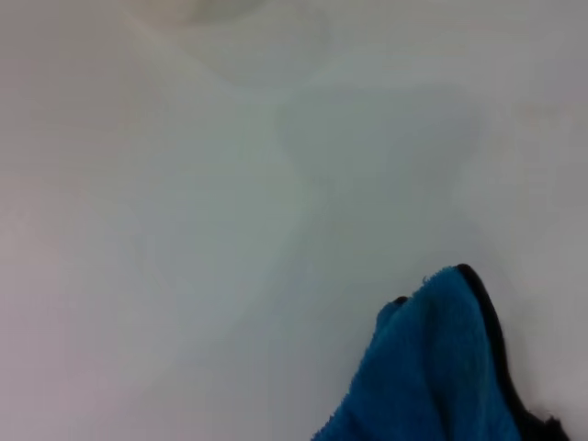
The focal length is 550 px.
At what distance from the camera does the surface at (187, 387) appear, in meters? 0.250 m
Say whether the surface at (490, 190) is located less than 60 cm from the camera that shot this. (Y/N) Y
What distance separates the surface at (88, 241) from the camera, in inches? 10.7 in
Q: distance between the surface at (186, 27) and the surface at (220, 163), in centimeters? 7.9 cm
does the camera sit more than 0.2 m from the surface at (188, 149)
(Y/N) Y
